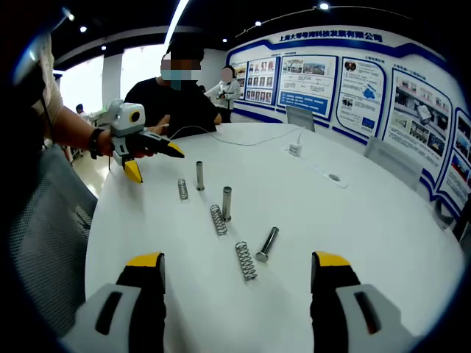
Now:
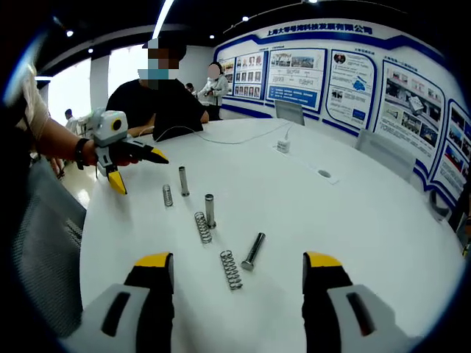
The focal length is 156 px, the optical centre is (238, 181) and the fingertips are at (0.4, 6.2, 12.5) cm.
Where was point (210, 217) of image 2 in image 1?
[225, 210]
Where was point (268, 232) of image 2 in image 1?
[280, 227]
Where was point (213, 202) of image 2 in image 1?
[230, 195]
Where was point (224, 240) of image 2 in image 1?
[238, 233]
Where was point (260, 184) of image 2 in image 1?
[272, 184]
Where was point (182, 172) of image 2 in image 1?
[199, 167]
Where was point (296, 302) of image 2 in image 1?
[303, 301]
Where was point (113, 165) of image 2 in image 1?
[130, 154]
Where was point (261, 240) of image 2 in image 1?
[275, 233]
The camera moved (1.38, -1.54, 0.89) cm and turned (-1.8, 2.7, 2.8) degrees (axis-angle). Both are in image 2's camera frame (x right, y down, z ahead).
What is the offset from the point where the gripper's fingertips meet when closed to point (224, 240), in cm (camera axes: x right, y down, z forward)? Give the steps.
Match in image 1: (238, 233)
Lens distortion: too large to triangulate
Estimated depth ≈ 21.0 cm
Right of the camera ≈ -2.1 cm
Down from the camera ≈ 8.4 cm
Offset = (right, down, depth) - fingertips = (-2.1, 8.4, 21.0) - (0.4, 6.2, 12.5) = (-2.5, 2.2, 8.5) cm
Between the fingers? no
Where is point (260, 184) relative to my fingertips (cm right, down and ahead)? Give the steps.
Match in image 1: (272, 184)
Lens distortion: small
Without the rotation = (272, 184) rotated by (1.8, -2.7, -2.8) degrees = (264, 178)
Disparity in y = 178 - 184 = -6 px, too small to triangulate
Estimated depth ≈ 33.5 cm
Right of the camera = (x - centre x) × depth / focal length = (260 - 238) × 33.5 / 156 = 4.7 cm
Down from the camera = (y - centre y) × depth / focal length = (184 - 181) × 33.5 / 156 = 0.6 cm
Offset = (right, down, depth) - fingertips = (4.7, 0.6, 33.5) - (0.4, 6.2, 12.5) = (4.3, -5.6, 21.0) cm
Between the fingers? no
